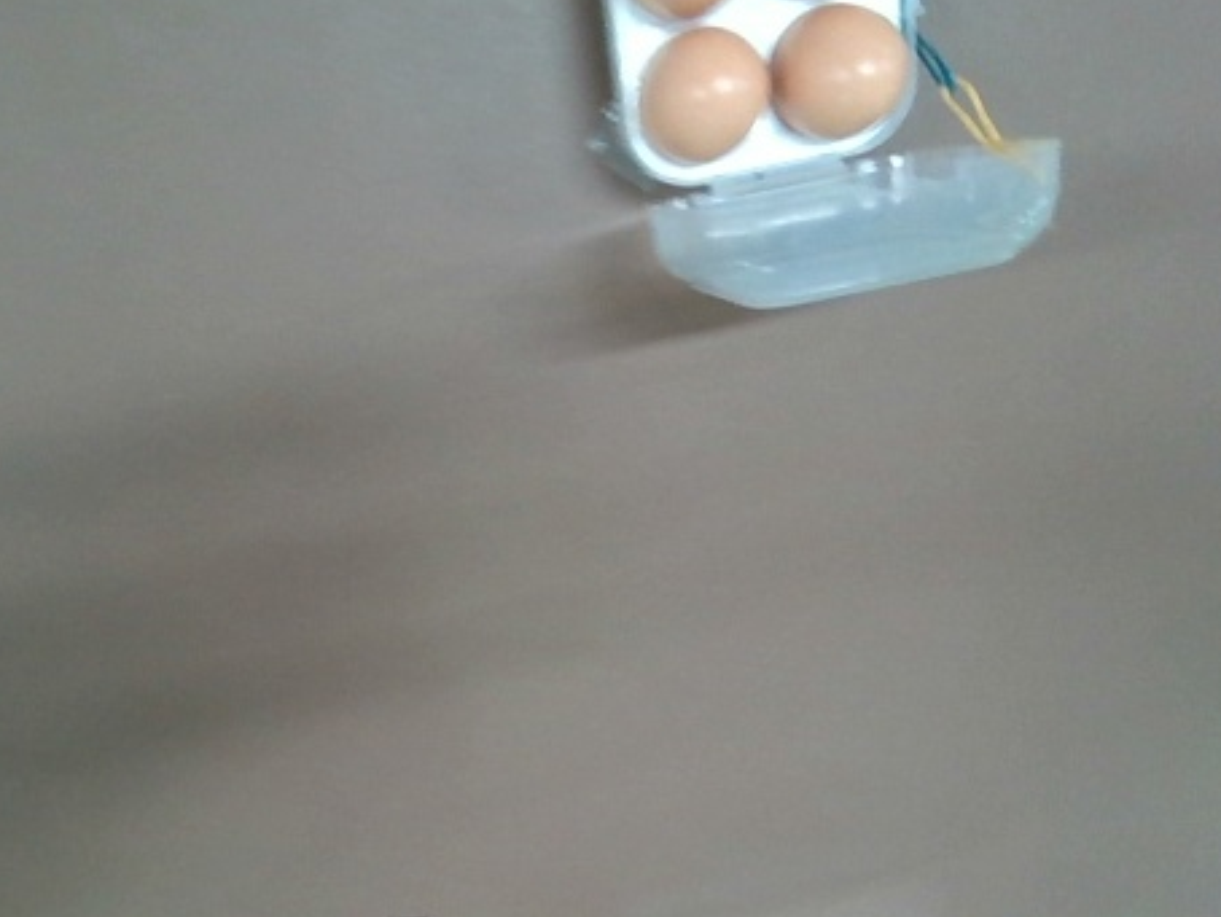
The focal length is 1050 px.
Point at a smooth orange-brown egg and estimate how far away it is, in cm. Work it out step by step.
Location: (705, 84)
Endpoints: (659, 53), (743, 136)
Size in the image = √((743 − 659)² + (136 − 53)²) = 118 px
True size ≈ 3.8 cm
Depth = focal length × true size / size in the image = 1050 × 3.8 / 118 = 33.8 cm
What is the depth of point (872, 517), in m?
0.444
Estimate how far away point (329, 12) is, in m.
0.352
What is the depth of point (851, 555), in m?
0.450
